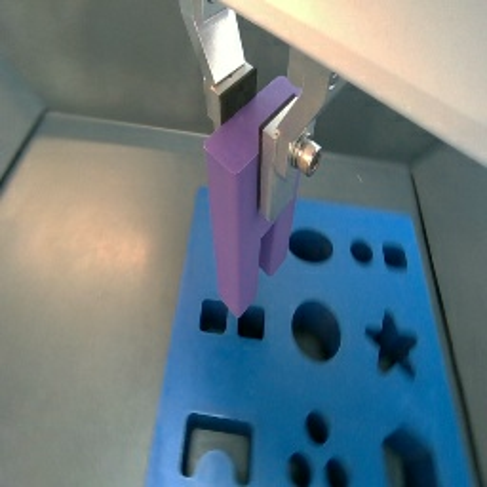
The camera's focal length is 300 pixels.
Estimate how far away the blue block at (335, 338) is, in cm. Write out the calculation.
Real size ~ 23.1 cm
Edges: (172, 338), (438, 338)
Size in pixels = 438 - 172 = 266 px
Depth = focal length * real size / size in pixels = 300 * 23.1 / 266 = 26.1 cm
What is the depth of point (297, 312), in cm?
27.6
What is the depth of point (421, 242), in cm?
36.4
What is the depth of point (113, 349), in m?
0.291
